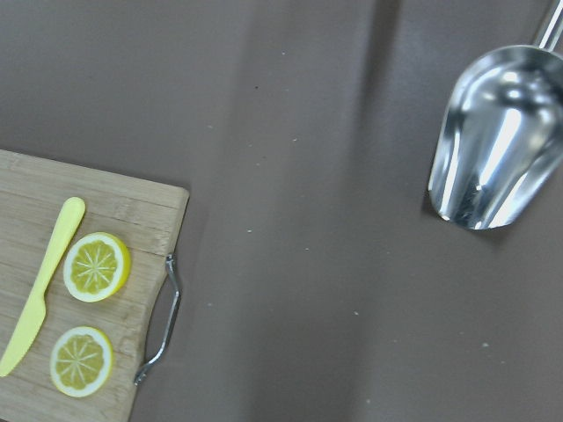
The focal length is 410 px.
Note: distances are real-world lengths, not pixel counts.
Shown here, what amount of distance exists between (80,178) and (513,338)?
1.347ft

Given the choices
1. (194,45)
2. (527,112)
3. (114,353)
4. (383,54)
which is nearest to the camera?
(527,112)

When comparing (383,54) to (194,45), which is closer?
(383,54)

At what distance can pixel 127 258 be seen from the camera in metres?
0.364

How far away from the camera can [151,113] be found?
0.417m

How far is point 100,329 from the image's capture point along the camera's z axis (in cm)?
36.3

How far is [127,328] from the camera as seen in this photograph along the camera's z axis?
359 millimetres

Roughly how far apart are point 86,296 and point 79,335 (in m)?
0.037

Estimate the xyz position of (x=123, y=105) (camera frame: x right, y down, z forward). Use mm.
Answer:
(-166, -109, 424)

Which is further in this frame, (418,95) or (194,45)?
(194,45)

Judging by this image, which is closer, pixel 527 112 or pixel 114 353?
pixel 527 112

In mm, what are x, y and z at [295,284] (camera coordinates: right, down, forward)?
(11, 66, 361)

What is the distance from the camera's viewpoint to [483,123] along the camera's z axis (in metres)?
0.333

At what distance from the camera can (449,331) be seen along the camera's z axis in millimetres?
333

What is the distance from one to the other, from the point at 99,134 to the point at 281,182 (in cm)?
20.0

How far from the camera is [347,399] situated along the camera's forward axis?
335 mm

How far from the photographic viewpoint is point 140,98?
42.3 cm

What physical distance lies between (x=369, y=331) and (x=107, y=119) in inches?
13.10

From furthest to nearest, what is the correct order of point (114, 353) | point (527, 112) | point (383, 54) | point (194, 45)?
point (194, 45) > point (383, 54) > point (114, 353) > point (527, 112)

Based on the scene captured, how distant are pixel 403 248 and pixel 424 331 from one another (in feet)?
0.229

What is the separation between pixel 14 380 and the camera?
0.365 metres

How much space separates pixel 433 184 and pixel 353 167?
7.2cm

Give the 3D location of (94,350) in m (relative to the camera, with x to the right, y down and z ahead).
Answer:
(-0.164, 0.123, 0.355)
